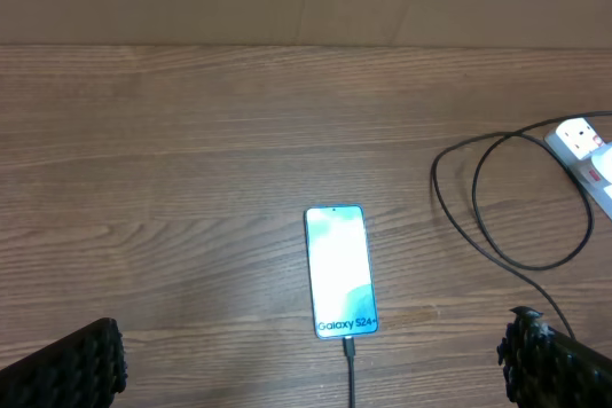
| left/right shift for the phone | 4.7 cm to the right |
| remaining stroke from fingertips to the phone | 30.1 cm |
